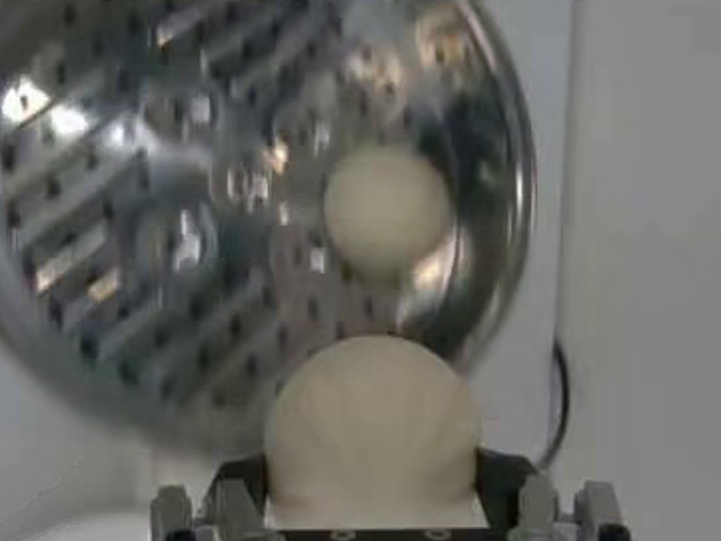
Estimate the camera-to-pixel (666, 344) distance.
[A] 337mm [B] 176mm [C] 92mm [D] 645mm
D
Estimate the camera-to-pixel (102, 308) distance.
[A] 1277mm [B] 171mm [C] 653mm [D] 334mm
D
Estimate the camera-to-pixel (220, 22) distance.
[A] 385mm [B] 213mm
A
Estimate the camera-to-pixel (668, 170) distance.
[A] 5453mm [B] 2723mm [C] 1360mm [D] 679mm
D
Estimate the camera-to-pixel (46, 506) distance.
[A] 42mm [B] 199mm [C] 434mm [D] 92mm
C
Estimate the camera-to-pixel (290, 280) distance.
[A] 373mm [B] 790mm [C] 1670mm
A
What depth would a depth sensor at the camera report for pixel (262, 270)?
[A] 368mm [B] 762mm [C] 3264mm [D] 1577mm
A
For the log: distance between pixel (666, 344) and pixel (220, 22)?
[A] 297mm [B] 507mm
B
